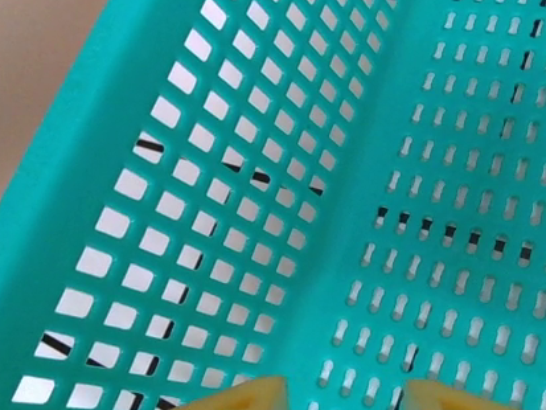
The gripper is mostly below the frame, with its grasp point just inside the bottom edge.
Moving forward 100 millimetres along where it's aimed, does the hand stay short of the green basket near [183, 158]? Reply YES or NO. NO
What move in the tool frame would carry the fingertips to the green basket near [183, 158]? Shift 4 centimetres to the left, 2 centimetres up and 7 centimetres forward.
